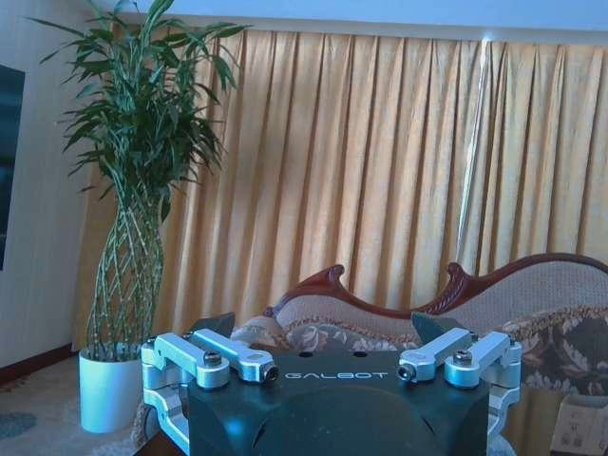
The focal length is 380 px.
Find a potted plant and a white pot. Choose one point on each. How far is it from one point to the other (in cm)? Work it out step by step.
Potted plant: at (142, 121), depth ≈ 171.2 cm
White pot: at (110, 385), depth ≈ 171.3 cm
Difference in the image plane ≈ 122.8 cm
Depth difference = 171.3 − 171.2 = 0.1 cm
Total distance = √(difference in the image plane² + depth difference²) = √(122.8² + 0.1²) = 122.8 cm
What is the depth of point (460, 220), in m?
2.271
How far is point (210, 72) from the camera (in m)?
2.485
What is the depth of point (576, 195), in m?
2.227
